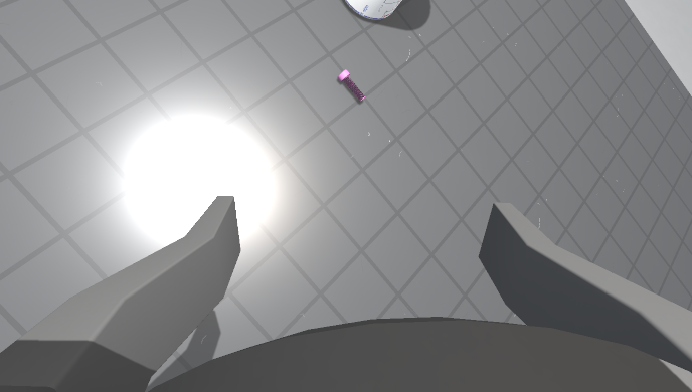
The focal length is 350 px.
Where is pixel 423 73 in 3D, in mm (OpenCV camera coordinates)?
(67, -105, 309)

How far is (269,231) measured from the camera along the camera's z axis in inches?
9.10

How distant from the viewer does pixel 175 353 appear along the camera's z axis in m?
0.197

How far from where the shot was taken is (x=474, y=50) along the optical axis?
0.339 m

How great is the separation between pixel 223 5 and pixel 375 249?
20.6cm

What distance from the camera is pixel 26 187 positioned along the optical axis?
18.3 cm

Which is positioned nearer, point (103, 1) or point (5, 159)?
point (5, 159)

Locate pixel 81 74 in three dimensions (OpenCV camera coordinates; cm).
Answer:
(-15.8, -7.2, 20.4)

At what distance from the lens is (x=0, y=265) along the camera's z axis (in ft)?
0.568

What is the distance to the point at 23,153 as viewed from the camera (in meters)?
0.186

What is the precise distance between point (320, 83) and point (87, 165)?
0.531ft

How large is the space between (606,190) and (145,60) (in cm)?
42.9

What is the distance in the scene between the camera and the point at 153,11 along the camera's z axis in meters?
0.228

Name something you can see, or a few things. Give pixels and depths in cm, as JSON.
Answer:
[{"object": "bolt", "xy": [351, 84], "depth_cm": 26.9}]

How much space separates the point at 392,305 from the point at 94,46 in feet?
0.845

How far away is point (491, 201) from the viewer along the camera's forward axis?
12.28 inches
